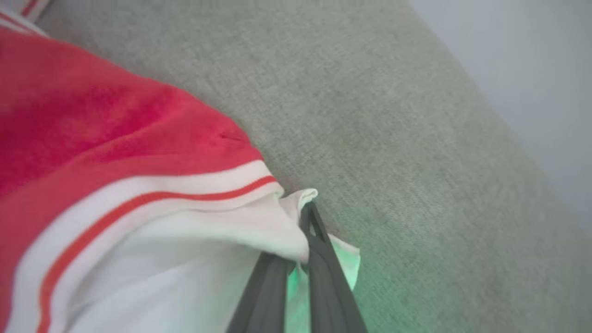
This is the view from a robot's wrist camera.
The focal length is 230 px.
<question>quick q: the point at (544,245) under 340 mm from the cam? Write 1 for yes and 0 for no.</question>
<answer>1</answer>
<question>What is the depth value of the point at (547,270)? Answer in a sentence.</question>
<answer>The camera is 140 mm from the point at (547,270).</answer>
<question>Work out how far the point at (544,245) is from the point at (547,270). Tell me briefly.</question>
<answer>Somewhere around 16 mm.</answer>
